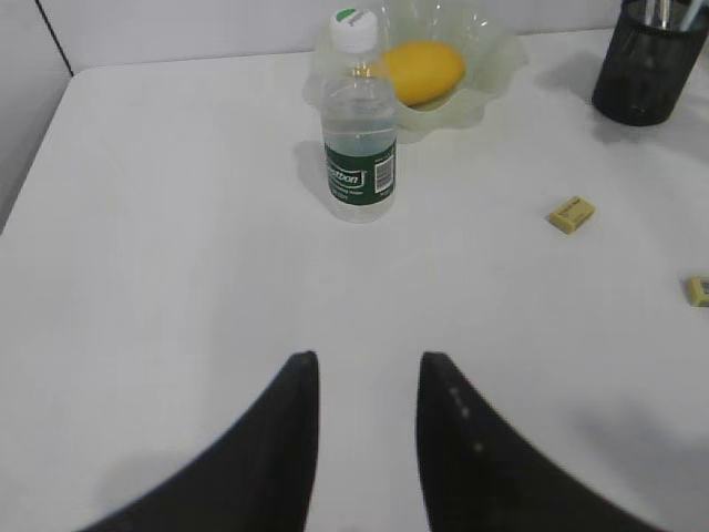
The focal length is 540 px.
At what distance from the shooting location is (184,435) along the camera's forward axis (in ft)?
1.146

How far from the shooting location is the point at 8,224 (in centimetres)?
47.8

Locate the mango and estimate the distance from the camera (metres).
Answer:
(421, 70), 0.538 metres

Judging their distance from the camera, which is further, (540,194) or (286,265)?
(540,194)

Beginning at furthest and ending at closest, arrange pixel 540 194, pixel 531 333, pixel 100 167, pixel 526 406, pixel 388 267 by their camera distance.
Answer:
pixel 100 167 → pixel 540 194 → pixel 388 267 → pixel 531 333 → pixel 526 406

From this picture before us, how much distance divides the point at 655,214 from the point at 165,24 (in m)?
0.543

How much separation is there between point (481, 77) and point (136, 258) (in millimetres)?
388

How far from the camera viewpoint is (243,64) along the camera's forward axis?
2.100 feet

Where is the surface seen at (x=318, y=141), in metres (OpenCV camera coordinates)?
(-0.036, -0.104, 0.543)

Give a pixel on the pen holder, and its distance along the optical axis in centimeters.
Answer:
[647,68], 50.3 centimeters

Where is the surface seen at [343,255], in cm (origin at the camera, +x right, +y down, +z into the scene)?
(-0.9, 0.8, 44.4)

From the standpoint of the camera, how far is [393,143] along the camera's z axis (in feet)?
1.381

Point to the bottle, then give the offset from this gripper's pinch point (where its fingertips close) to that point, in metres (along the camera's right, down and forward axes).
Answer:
[361, 132], offset (0.003, -0.115, 0.280)

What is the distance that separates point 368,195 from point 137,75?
358 mm

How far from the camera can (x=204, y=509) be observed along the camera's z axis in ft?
0.212

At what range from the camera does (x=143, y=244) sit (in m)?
0.459

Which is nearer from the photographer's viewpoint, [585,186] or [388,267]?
[388,267]

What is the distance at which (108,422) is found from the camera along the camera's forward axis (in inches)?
14.02

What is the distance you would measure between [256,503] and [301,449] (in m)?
0.030

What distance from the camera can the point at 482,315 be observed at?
0.403 m
